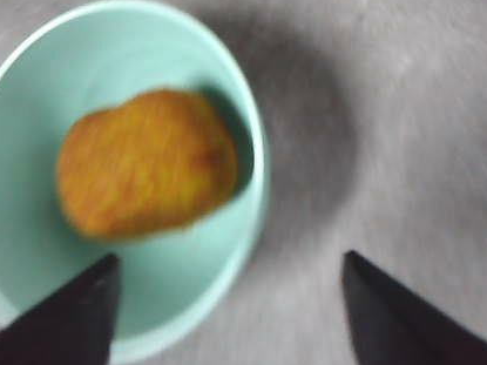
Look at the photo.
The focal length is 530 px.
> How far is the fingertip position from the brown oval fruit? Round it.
7 cm
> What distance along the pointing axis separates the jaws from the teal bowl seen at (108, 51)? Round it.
11 cm
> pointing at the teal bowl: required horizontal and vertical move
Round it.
5 cm left / 3 cm up
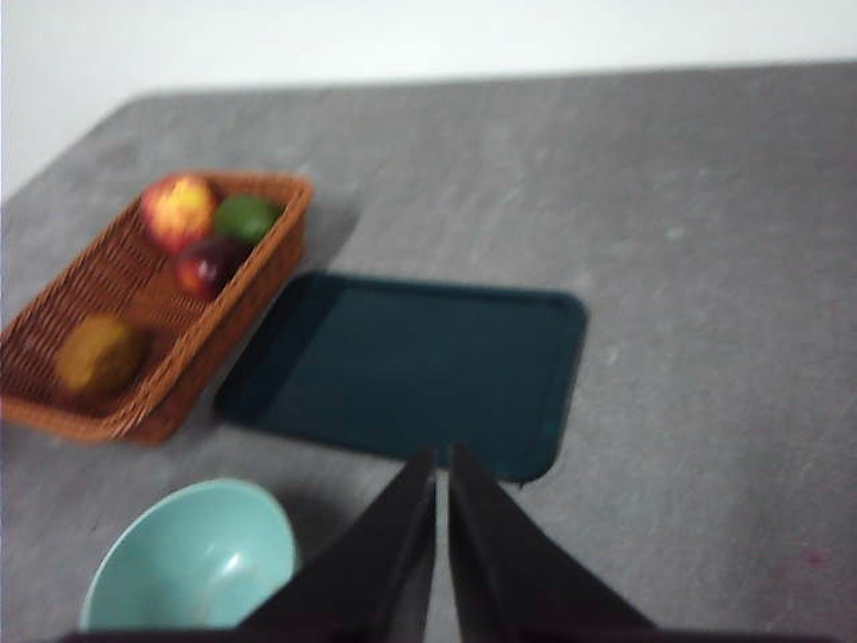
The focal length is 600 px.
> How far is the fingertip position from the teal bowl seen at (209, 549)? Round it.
31 cm
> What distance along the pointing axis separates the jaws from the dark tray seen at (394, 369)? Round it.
31 cm
